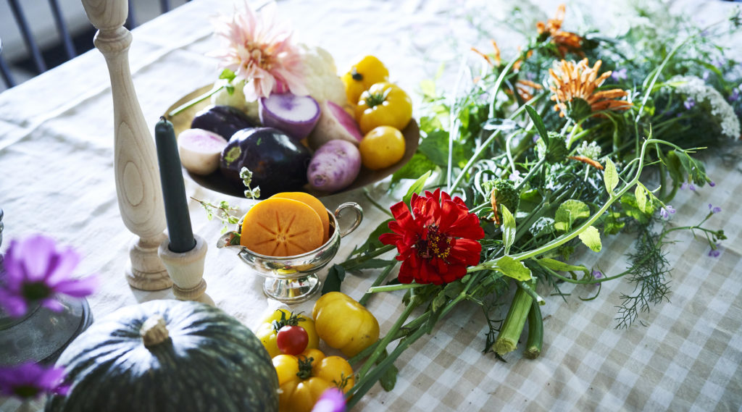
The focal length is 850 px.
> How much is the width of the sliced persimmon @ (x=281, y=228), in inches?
2.9 inches
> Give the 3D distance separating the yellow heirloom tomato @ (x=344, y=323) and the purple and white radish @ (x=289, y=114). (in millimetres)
315 millimetres
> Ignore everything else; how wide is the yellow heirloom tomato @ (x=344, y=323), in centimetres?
6.2 centimetres
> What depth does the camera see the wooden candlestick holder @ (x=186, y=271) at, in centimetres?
74.0 centimetres
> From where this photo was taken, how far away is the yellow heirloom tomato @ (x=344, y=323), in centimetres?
75.1 centimetres
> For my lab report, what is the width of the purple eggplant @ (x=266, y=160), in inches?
3.0 inches
